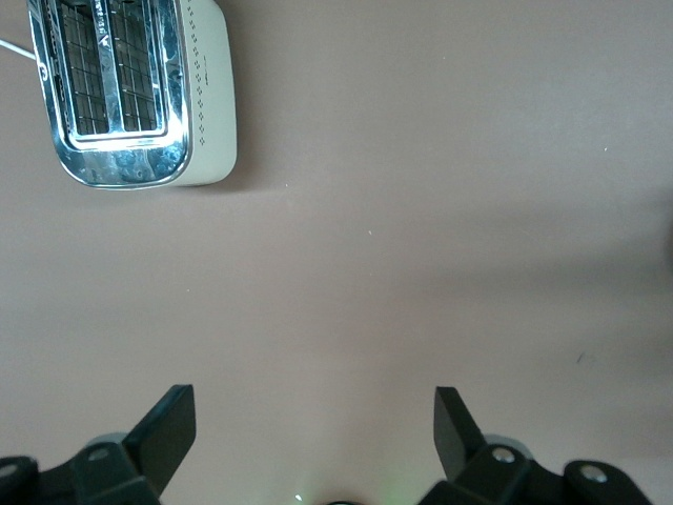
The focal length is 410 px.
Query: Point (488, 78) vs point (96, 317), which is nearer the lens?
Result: Pretty sure it's point (488, 78).
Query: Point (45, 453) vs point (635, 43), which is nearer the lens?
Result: Pretty sure it's point (635, 43).
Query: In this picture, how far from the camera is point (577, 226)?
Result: That's 57.4 centimetres.
